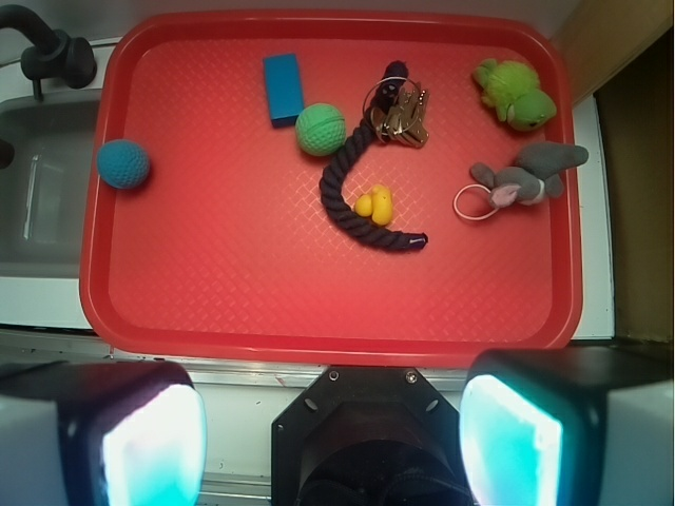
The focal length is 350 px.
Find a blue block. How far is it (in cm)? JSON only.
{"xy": [283, 89], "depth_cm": 29.8}
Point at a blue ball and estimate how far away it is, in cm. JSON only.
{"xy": [123, 164], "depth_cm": 27.9}
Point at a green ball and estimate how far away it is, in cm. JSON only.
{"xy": [320, 130], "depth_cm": 27.8}
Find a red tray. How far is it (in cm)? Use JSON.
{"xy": [315, 306], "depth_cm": 29.1}
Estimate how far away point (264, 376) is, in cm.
29.1
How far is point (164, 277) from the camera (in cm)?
29.6
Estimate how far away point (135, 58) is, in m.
0.311
